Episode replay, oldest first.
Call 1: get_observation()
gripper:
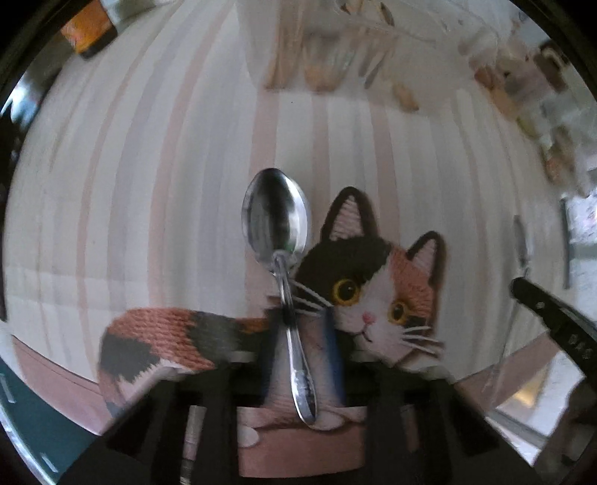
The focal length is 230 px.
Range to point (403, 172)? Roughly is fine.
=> 0.14 meters
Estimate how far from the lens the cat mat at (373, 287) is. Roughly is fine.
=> 0.13 meters
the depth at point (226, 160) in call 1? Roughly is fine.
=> 0.13 meters
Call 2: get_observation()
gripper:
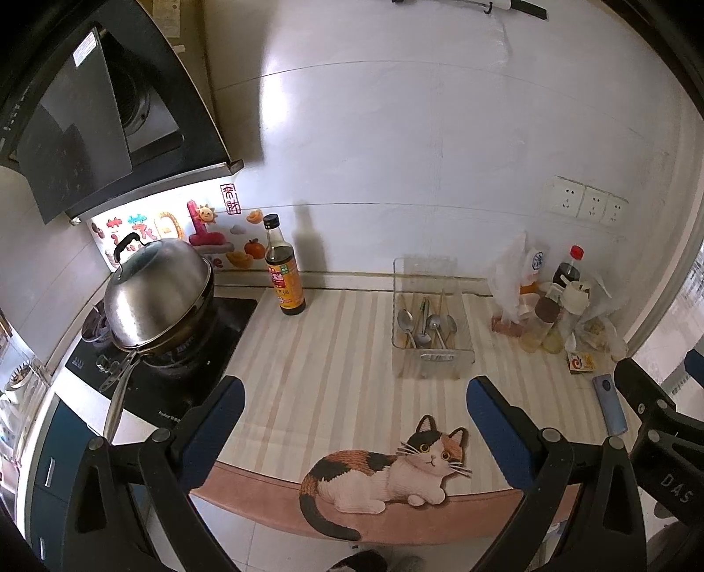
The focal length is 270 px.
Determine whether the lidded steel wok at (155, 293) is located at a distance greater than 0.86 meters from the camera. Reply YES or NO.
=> NO
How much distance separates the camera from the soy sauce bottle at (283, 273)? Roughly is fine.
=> 0.56 meters
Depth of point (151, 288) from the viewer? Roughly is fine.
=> 0.42 meters
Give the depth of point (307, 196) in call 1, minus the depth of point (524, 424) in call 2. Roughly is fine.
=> 0.06 meters
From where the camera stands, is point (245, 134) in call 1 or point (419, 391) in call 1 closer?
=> point (419, 391) in call 1
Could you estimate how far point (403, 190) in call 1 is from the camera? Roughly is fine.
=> 0.14 meters
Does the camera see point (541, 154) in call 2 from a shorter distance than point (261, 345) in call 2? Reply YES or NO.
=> YES
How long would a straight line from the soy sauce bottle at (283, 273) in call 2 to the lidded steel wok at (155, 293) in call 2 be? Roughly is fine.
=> 0.28 meters
